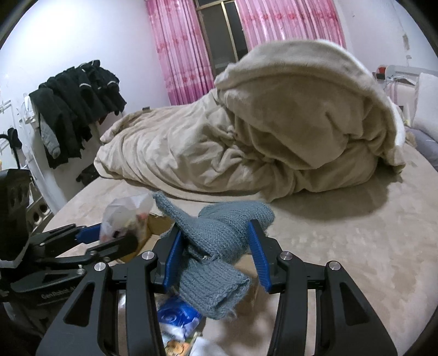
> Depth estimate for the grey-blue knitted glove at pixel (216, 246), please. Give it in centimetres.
11.7
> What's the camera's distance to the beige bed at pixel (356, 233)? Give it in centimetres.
24.5
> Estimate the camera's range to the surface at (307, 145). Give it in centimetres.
27.1
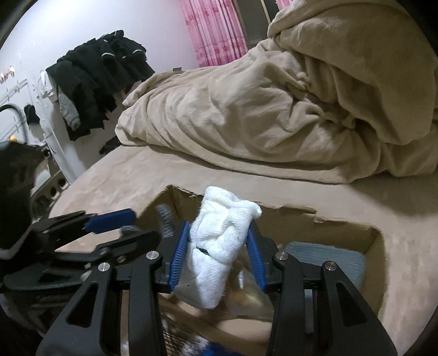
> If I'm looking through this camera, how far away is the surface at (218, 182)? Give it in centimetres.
31.4
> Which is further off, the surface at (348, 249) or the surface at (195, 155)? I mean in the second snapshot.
surface at (195, 155)
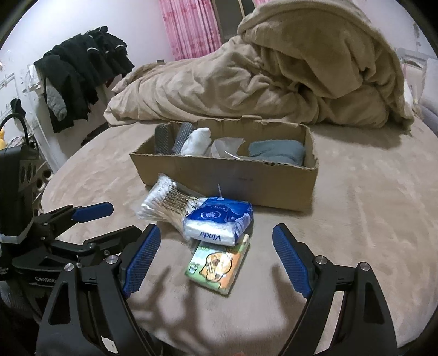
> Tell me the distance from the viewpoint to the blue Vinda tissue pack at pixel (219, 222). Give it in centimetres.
15.3
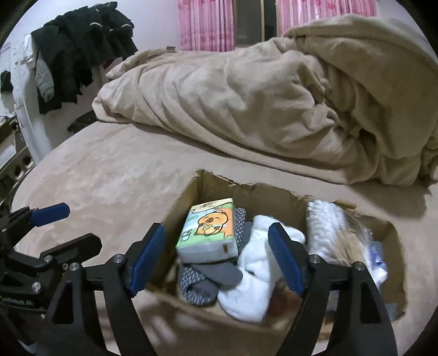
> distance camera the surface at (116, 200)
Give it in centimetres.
23.4
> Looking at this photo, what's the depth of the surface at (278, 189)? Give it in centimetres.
15.7
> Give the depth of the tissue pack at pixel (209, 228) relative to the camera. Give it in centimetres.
12.9
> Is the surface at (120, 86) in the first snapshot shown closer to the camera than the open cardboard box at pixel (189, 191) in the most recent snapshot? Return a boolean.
False
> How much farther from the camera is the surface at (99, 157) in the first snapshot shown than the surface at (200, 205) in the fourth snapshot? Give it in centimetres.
58.4
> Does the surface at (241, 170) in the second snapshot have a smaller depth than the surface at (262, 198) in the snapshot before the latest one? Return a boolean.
False
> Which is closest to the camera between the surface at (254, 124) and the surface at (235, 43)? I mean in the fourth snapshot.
surface at (254, 124)
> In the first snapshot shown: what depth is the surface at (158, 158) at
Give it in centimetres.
48.1
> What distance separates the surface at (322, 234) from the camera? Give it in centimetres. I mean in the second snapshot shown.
13.3
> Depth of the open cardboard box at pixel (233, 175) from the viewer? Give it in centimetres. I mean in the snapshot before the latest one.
18.5
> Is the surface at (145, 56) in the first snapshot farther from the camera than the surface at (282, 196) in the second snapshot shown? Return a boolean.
True
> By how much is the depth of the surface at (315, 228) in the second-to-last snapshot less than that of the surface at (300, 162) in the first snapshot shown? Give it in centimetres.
16.8
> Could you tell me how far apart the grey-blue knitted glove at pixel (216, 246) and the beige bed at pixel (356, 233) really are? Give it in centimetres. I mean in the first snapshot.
32.1
